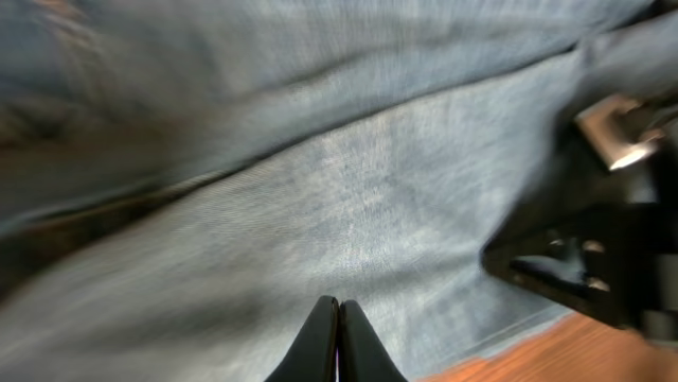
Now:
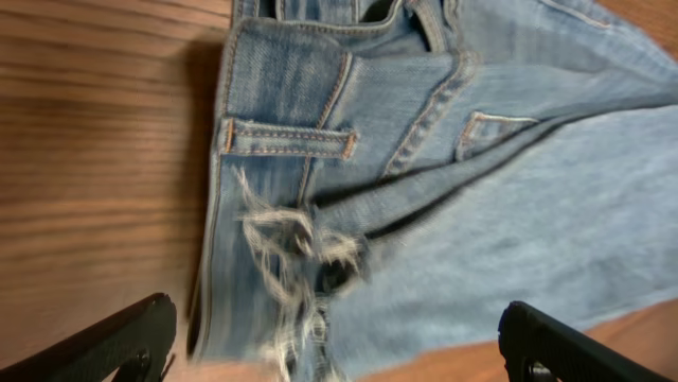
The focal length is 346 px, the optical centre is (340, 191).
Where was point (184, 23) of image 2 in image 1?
out of view
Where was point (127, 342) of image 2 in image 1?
on the gripper
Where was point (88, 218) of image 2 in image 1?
out of view
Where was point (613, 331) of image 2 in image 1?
[545, 348]
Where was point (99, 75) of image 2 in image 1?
out of view
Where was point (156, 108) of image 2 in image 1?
out of view
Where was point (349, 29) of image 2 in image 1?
out of view
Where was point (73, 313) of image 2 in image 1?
out of view
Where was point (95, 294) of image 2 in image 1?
out of view
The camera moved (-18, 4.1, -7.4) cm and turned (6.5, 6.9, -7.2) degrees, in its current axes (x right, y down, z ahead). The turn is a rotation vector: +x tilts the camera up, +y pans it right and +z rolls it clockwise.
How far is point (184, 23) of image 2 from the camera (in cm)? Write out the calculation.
Match in image 1: out of view, so can't triangulate
Estimated depth: about 14.4 cm
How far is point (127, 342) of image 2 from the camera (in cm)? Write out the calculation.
Match in image 1: it moves with the camera, so can't triangulate
Estimated depth: about 7.5 cm
